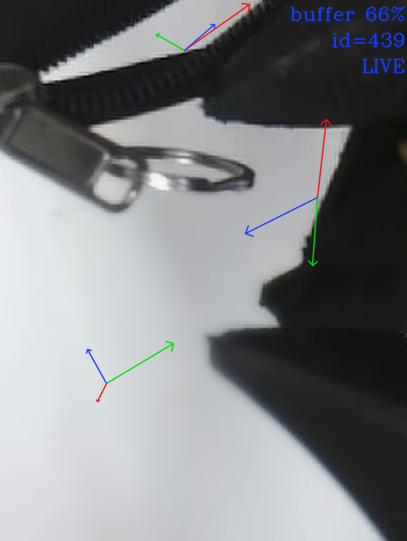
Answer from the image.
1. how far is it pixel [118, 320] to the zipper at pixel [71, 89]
Straight-line distance, pixel [118, 320] to the zipper at pixel [71, 89]: 0.288 m.
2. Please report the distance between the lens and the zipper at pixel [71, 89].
From the lens, the zipper at pixel [71, 89] is about 0.114 m away.
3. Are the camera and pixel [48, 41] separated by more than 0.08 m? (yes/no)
yes
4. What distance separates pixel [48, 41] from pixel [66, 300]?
Pixel [66, 300] lies at a distance from pixel [48, 41] of about 0.306 m.
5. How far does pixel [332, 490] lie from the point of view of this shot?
From the viewpoint of this photo, pixel [332, 490] is 0.364 m away.
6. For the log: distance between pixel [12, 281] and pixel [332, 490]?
Pixel [12, 281] and pixel [332, 490] are 0.190 m apart.
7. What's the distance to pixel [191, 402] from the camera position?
From the lens, pixel [191, 402] is about 0.387 m away.
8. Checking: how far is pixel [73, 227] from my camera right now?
Pixel [73, 227] sits 0.396 m from the camera.
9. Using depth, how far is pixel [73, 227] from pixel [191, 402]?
The distance separating pixel [73, 227] and pixel [191, 402] is roughly 0.102 m.
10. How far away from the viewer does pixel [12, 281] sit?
The camera sees pixel [12, 281] at a depth of 0.425 m.
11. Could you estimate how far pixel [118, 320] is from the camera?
Relative to the camera, pixel [118, 320] sits at a depth of 0.397 m.
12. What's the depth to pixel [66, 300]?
Measured from the camera, pixel [66, 300] is 0.410 m away.
